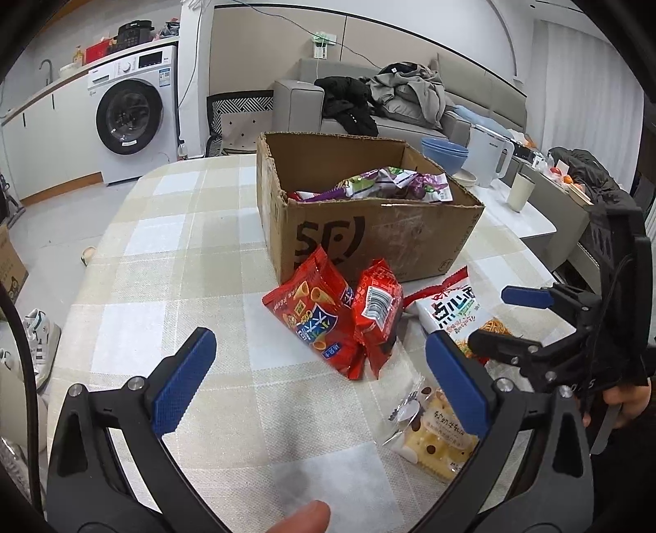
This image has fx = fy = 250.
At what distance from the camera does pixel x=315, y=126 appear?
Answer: Looks like 1616 mm.
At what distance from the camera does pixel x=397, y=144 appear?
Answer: Looks like 397 mm.
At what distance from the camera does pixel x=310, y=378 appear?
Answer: Looks like 227 mm.
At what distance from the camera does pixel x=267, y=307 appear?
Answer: Looks like 282 mm.
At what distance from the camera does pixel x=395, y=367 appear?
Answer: Looks like 243 mm.
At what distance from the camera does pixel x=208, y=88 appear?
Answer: Looks like 1890 mm.
